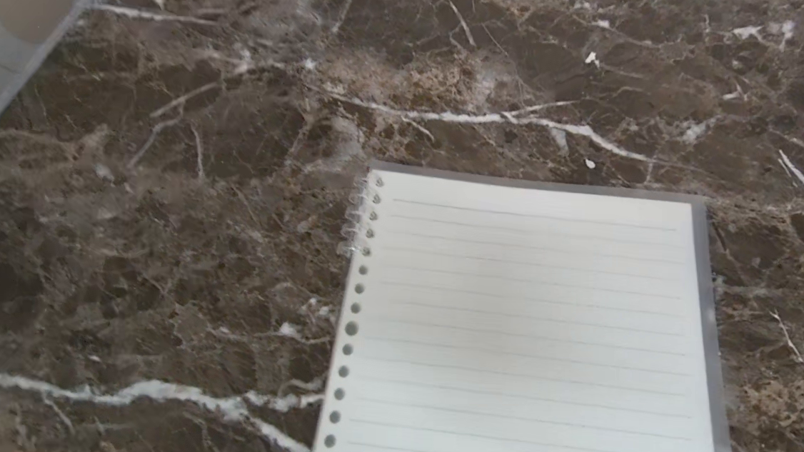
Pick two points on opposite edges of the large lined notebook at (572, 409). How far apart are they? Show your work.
True size ≈ 18.7 cm
Edges: (325, 404), (724, 413)
Size in the image = √((724 - 325)² + (413 - 404)²) = 399 px
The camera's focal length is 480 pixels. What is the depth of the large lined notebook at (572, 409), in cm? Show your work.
Depth = focal length × true size / size in the image = 480 × 18.7 / 399 = 22.5 cm
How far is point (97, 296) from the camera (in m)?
0.25
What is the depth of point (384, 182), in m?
0.28
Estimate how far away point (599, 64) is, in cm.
31.2
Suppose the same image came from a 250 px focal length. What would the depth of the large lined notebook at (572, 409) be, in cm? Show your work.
Depth = focal length × true size / size in the image = 250 × 18.7 / 399 = 11.7 cm
